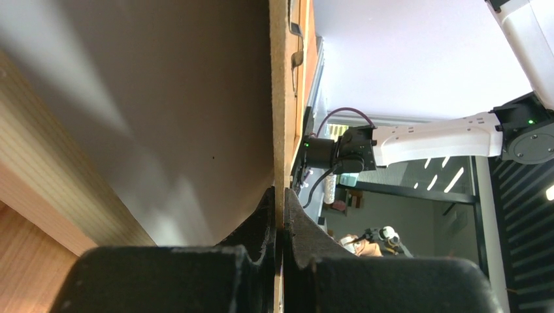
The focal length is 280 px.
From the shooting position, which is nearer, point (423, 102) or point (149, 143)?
point (149, 143)

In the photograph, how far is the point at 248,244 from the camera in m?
0.076

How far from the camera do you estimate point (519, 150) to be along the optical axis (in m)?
0.426

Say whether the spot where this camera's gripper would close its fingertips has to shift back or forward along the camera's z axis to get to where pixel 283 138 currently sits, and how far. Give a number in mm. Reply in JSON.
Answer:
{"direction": "back", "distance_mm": 54}

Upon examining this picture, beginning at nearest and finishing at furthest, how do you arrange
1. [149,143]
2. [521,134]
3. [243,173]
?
[149,143], [243,173], [521,134]

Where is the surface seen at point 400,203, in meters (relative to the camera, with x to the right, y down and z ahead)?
(2.008, 0.759, 4.796)

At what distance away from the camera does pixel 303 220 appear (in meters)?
0.096

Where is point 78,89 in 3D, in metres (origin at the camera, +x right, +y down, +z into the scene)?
(-0.084, -0.029, 0.115)

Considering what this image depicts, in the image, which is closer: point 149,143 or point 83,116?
point 83,116

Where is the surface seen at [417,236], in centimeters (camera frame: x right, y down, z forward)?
(223.3, 127.2, 462.6)

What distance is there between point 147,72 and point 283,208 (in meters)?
0.111

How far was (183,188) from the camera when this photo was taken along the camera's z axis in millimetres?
201

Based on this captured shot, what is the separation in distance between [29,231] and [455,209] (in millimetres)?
5203

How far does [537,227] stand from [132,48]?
4.143 meters

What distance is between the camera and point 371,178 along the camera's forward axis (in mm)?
4676

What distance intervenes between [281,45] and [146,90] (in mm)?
108

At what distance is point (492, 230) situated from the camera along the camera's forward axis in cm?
373.7

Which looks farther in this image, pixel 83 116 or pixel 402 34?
pixel 402 34

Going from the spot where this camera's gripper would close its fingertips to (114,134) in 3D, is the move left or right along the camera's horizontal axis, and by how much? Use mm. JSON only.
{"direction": "left", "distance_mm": 80}

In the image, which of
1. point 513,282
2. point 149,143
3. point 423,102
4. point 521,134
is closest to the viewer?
point 149,143

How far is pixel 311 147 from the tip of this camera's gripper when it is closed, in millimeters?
424

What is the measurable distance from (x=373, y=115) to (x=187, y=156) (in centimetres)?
80.0

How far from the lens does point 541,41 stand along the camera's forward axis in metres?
0.345

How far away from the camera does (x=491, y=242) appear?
3663 millimetres

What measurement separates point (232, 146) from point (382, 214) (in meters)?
4.938

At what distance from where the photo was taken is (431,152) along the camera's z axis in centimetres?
48.6

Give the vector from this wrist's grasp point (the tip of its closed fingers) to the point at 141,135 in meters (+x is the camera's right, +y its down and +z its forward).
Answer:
(-0.076, -0.031, 0.005)
